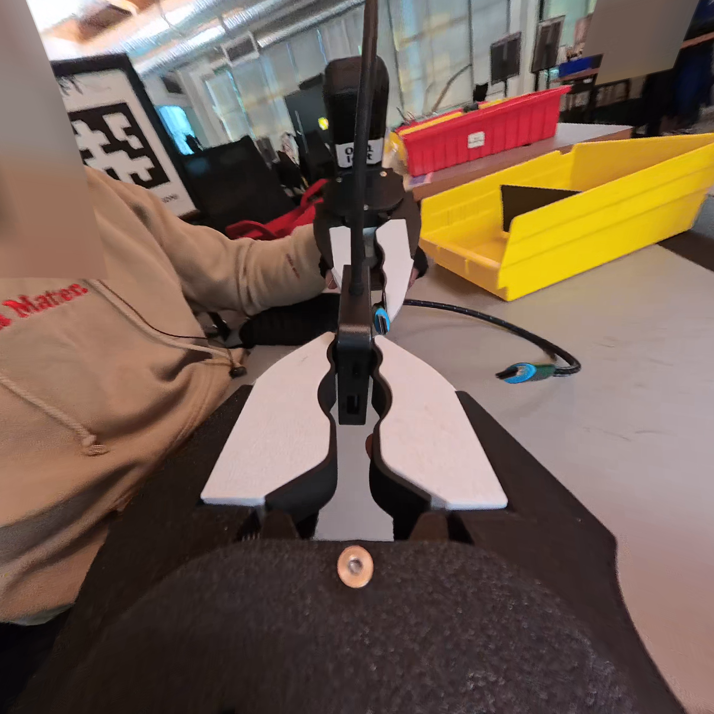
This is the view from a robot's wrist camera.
### Which object, the point at (650,125) or the point at (9,441), has more distance to the camera?
the point at (650,125)

### Depth of the point at (25,469) from the viewer? (Unit: inches)
around 9.4 inches

### I'd like the distance from the camera to the point at (279,165). (Unit: inches)
around 149.8 inches

### Can you tell how far the point at (363,122) is from the camera? (Unit: inches)
around 3.9 inches

### How far back from the lens is the point at (151,529)? (Unit: inches)
around 2.3 inches

